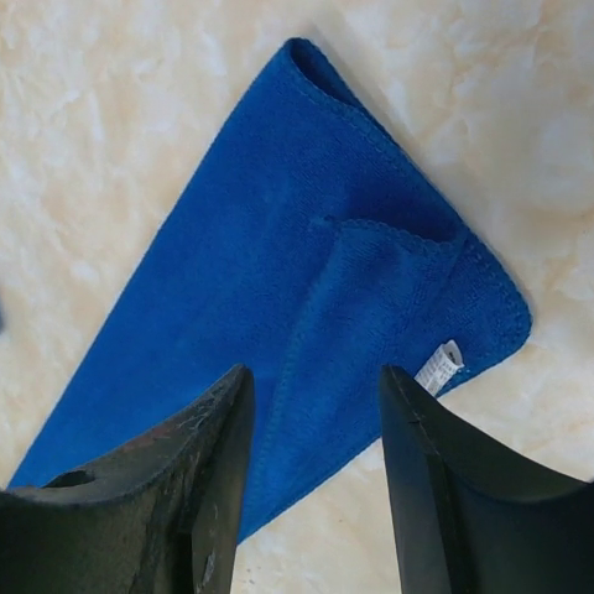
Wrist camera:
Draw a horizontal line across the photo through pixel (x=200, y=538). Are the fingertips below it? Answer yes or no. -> No.
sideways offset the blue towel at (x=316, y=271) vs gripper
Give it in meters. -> 0.003 m to the left, roughly.
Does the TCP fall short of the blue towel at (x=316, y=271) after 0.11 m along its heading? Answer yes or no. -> no
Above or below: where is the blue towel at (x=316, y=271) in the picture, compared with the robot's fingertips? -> In the picture, the blue towel at (x=316, y=271) is above the robot's fingertips.
